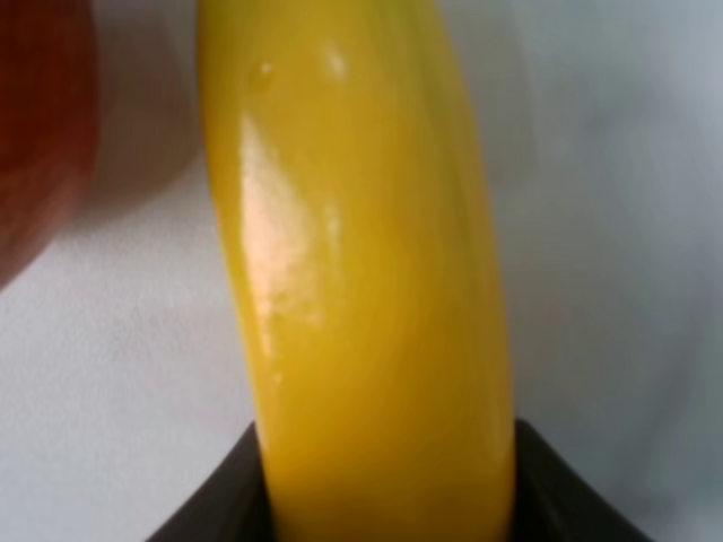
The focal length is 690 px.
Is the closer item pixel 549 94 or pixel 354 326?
pixel 354 326

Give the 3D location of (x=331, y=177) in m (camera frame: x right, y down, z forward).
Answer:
(-0.004, -0.011, 0.078)

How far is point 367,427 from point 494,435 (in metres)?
0.017

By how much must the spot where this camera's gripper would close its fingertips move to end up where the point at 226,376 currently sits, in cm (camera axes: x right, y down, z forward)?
(-3.0, -0.9, 1.8)

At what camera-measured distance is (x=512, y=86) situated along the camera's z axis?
11.9cm

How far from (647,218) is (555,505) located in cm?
5.7

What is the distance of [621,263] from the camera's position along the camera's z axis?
4.97 inches

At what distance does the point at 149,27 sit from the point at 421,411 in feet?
0.271

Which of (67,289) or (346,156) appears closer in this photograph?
(346,156)

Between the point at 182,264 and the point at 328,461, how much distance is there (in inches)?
2.45

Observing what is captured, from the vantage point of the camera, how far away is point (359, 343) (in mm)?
79

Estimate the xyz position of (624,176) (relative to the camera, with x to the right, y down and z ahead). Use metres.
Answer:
(0.045, -0.017, 0.121)

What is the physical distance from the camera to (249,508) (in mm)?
95

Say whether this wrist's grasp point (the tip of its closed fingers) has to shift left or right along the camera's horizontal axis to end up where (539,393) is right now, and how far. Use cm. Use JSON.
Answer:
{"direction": "right", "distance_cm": 3.2}

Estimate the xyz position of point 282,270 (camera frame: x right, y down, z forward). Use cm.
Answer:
(-1.0, 0.0, 8.2)

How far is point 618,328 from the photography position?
0.428 feet

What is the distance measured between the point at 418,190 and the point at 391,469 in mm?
33

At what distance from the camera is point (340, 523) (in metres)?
0.085

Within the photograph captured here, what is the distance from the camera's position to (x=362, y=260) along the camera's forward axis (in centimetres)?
7.8

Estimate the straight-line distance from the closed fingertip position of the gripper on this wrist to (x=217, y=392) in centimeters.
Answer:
3.7

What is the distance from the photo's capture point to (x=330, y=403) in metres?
0.081

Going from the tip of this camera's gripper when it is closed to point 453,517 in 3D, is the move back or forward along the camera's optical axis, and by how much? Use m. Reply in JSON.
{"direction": "back", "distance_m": 0.035}

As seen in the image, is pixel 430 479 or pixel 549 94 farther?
pixel 549 94

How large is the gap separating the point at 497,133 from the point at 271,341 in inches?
2.40

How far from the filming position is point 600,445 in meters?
0.139
